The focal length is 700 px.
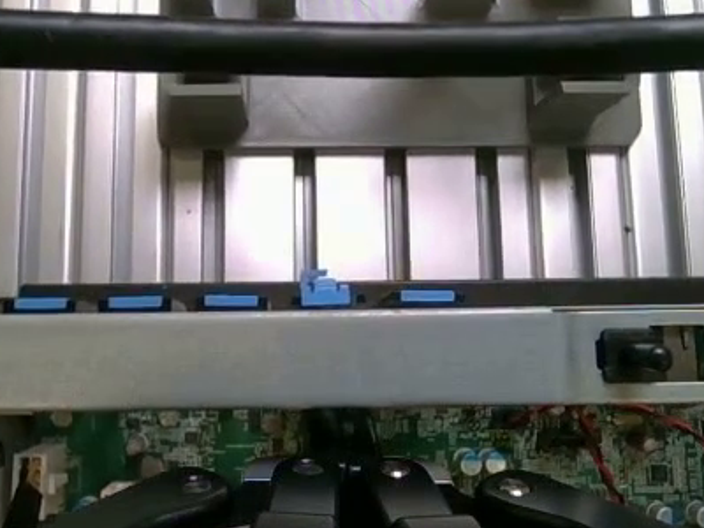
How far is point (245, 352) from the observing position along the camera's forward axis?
0.12m

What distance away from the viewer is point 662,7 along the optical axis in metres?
0.32

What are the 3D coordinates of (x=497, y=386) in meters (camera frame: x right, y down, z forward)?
(0.025, 0.021, 0.123)

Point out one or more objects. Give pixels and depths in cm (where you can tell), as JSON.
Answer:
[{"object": "black cable", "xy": [284, 39]}, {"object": "motherboard", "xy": [671, 451], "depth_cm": 28.0}]

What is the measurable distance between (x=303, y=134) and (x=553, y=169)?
0.361 ft

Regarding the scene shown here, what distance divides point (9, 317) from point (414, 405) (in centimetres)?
7.1

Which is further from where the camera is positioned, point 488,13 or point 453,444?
point 488,13

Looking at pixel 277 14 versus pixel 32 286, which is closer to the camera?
pixel 32 286

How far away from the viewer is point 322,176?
30.0cm

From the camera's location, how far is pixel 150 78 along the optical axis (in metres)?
0.29

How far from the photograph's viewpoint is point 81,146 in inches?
11.40

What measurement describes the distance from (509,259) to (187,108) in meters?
0.15

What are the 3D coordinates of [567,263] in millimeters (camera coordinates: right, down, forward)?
(91, -1, 306)

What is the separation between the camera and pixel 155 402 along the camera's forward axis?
116mm

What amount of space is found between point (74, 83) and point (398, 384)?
0.24 metres

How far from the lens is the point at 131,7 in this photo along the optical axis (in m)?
0.30

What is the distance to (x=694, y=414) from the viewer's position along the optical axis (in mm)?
282

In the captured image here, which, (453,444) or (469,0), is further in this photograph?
(469,0)
